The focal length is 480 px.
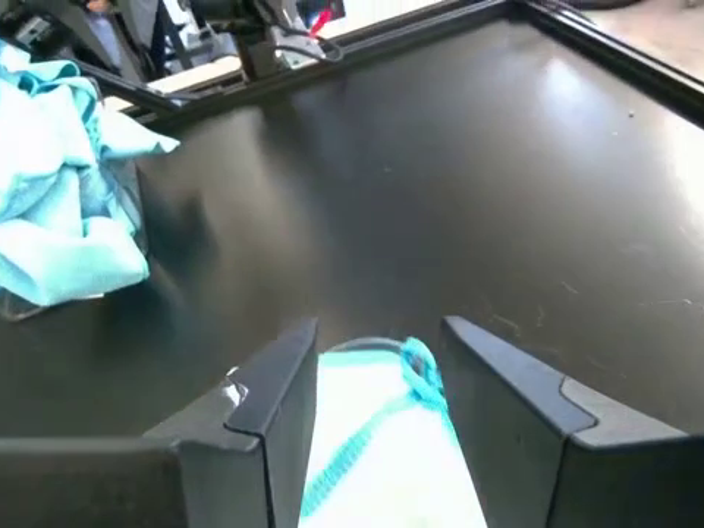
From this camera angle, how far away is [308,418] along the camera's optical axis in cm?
9.2

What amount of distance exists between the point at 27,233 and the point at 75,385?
0.404 ft

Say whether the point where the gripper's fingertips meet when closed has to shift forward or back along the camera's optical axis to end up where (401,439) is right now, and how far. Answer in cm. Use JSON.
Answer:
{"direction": "forward", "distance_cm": 17.2}

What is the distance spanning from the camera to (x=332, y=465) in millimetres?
274

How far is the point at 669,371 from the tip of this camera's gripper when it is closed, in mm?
254

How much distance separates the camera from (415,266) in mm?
383

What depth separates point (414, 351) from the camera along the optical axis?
1.069ft

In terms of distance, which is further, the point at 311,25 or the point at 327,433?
the point at 311,25

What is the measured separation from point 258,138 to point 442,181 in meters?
0.25

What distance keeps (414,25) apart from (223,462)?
730mm

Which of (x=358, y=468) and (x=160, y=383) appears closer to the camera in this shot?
(x=358, y=468)

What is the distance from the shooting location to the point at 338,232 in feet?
1.41

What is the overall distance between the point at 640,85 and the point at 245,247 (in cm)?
43.1

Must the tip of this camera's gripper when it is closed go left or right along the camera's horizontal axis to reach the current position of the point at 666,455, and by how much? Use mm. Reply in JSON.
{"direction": "right", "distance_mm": 20}

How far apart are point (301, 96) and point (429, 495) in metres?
0.53

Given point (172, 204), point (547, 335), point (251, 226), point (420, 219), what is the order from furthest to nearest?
point (172, 204) → point (251, 226) → point (420, 219) → point (547, 335)

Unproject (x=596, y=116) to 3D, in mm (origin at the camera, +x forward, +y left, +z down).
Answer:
(470, -240, -145)

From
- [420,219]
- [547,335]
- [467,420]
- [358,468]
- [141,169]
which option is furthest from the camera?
[141,169]

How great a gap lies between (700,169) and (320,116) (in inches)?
15.45

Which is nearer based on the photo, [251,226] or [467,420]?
[467,420]

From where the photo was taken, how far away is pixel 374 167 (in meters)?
0.49

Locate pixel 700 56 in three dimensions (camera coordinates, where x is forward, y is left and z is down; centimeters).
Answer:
(198.6, -144.7, -86.2)

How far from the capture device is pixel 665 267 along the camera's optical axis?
33.3 cm

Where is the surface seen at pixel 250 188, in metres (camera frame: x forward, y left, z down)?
(0.511, 0.110, -0.081)

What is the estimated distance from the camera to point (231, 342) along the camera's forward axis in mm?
368

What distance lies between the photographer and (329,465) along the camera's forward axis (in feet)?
0.91

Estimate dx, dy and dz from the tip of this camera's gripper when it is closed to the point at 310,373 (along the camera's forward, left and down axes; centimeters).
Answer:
(-2.1, 1.6, 0.2)
